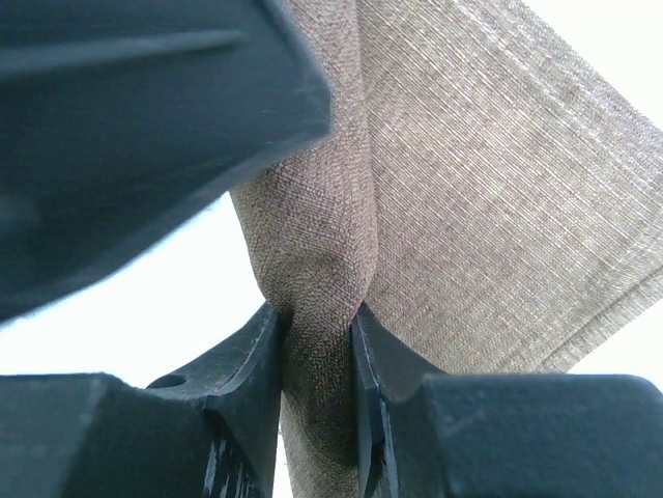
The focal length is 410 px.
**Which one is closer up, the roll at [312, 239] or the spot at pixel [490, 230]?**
roll at [312, 239]

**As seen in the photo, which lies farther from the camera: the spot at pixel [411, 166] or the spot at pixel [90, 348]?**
spot at pixel [90, 348]

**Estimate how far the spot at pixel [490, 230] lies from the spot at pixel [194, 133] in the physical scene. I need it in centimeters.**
11.2

